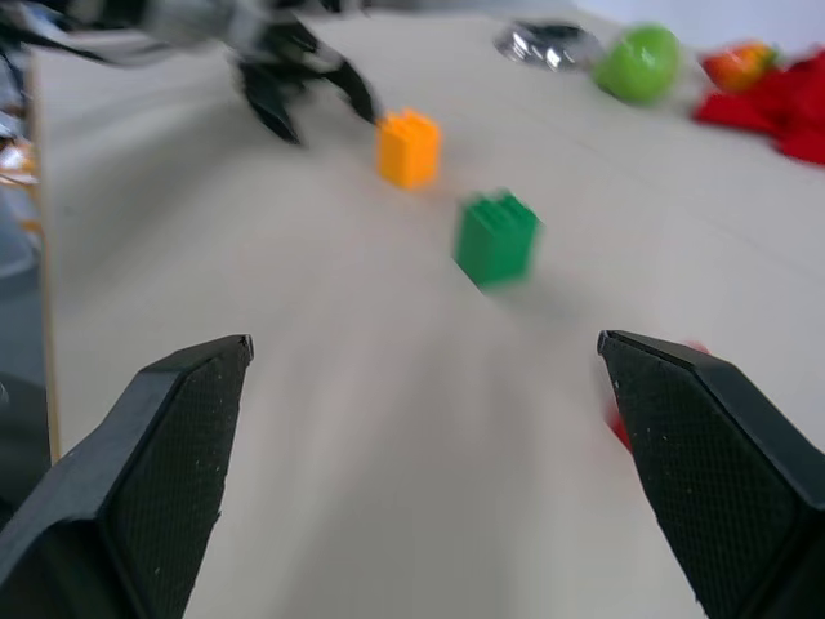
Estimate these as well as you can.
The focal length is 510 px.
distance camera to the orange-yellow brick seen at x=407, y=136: 33.7 centimetres
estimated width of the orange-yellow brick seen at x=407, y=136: 4.2 centimetres
